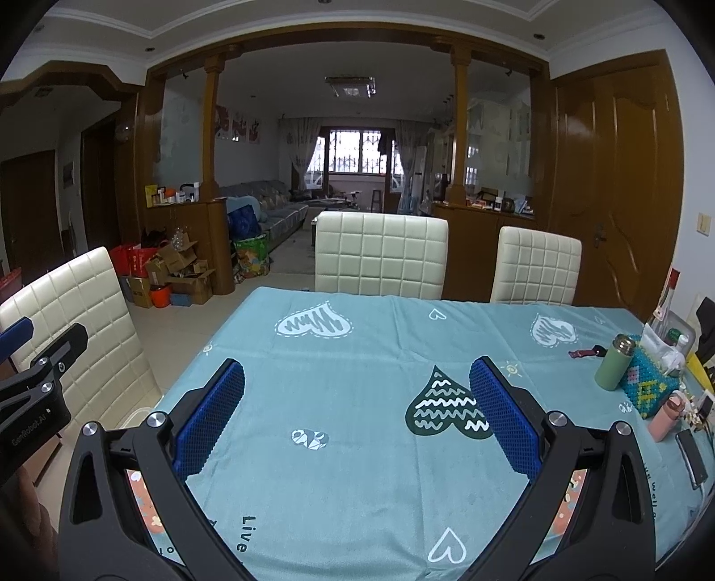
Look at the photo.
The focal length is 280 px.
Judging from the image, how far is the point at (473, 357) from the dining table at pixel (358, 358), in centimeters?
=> It comes to 22.8 centimeters.
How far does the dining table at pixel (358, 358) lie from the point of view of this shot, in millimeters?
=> Maybe 497 millimeters.
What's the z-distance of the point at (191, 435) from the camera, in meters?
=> It's 0.064 meters away.
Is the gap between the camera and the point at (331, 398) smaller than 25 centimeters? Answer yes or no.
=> No
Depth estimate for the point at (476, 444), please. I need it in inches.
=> The depth is 12.4 inches.
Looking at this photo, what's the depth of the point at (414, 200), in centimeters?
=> The point at (414, 200) sits about 518.6 centimeters away.
